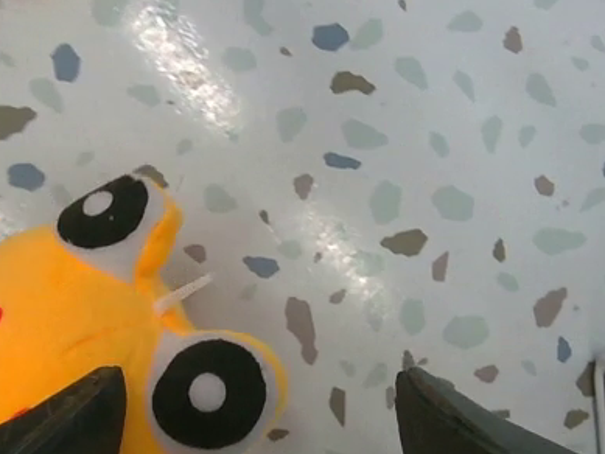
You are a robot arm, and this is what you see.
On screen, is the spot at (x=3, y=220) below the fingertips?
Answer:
No.
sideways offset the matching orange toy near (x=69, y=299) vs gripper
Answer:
Close to 4.9 cm left.
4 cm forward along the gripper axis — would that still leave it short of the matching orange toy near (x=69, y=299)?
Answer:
No.
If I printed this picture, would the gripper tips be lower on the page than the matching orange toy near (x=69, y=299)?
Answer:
Yes.
